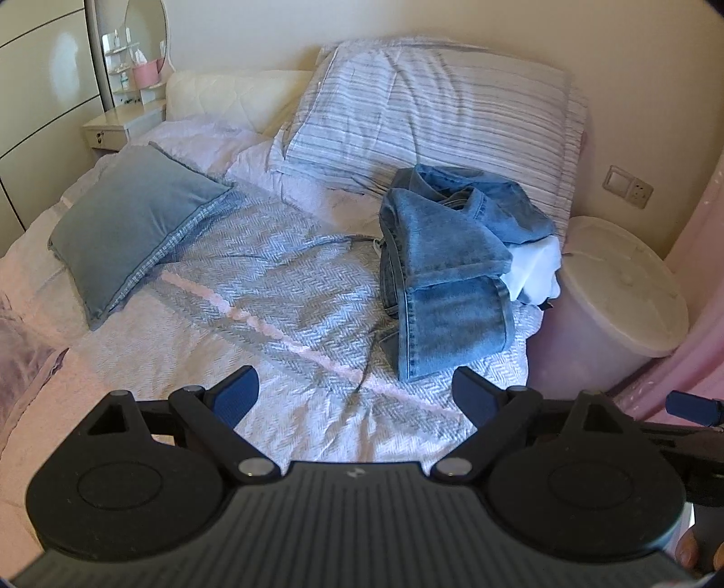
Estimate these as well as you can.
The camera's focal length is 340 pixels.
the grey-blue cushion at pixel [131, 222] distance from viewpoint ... 59 centimeters
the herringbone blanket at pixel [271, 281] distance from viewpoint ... 63 centimeters
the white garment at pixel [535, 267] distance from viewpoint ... 55 centimeters
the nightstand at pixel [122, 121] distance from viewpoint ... 113 centimeters
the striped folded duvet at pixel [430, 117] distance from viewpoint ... 68 centimeters
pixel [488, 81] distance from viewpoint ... 64 centimeters
